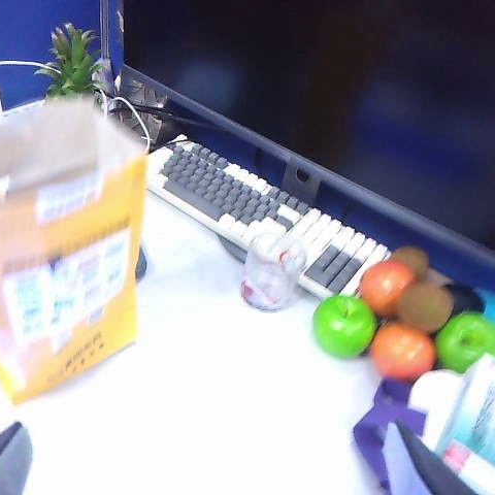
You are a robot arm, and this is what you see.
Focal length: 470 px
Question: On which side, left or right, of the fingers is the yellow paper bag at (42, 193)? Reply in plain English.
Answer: Relative to my fingers, the yellow paper bag is on my left.

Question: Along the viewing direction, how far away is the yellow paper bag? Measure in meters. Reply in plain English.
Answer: Measured from the camera, the yellow paper bag is 0.337m away.

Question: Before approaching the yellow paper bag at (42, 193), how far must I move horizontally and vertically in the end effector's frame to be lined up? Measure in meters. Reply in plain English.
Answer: The alignment correction needed for the yellow paper bag at (42, 193) in the gripper's own frame is 0.147m to the left and 0.062m down.

